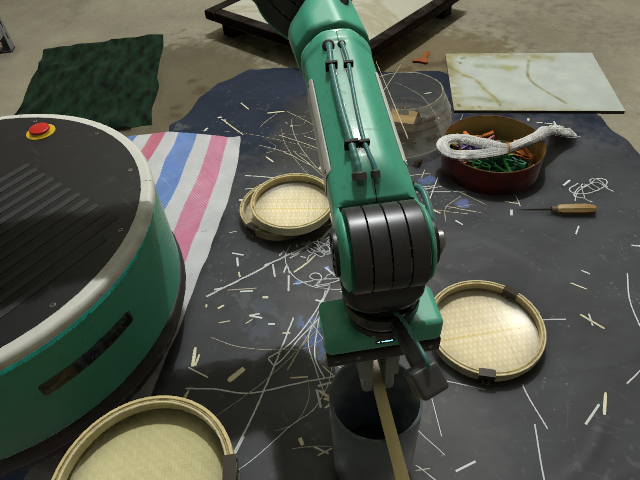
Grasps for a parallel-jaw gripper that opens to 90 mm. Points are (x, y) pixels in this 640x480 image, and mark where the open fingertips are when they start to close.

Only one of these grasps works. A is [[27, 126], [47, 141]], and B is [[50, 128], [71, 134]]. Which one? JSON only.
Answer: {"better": "A", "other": "finger_hits_object"}

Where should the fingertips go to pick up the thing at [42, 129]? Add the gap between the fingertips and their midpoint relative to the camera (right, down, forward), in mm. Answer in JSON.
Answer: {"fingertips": [[23, 137], [56, 126]], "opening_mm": 55, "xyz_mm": [-476, -183, 877]}

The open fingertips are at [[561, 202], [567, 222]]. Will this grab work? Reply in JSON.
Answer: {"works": true}

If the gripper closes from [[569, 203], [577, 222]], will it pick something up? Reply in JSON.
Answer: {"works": true}

